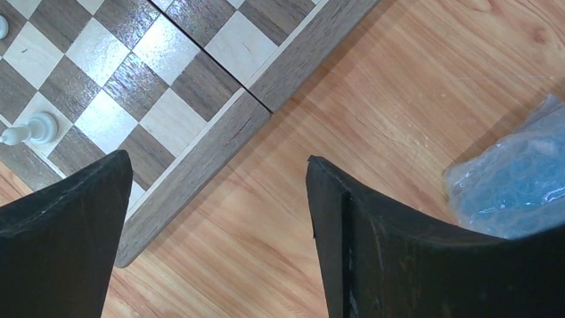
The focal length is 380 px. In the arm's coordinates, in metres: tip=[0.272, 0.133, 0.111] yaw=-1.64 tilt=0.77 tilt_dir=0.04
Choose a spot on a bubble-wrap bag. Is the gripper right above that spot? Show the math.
Bubble-wrap bag: pixel (536, 183)
Going straight down, the gripper lands at: (237, 132)
Error right in the image ~ 0.149 m
Error up in the image ~ -0.021 m
Image right, in the arm's axes = (cos(yaw), sin(yaw)) = (cos(-1.64), sin(-1.64)) = (-0.069, -0.998)
Image up, in the arm's axes = (-sin(yaw), cos(yaw)) = (0.998, -0.069)
Move = error right * image right + error up * image up = 0.149 * (-0.069, -0.998) + (-0.021) * (0.998, -0.069) = (-0.031, -0.147) m
Target = tip + move = (0.272, 0.133) + (-0.031, -0.147) = (0.241, -0.014) m
Distance to move = sqrt((-0.031)**2 + (-0.147)**2) = 0.150 m
Lined up (within 0.02 m)? 0.150 >= 0.02, so no
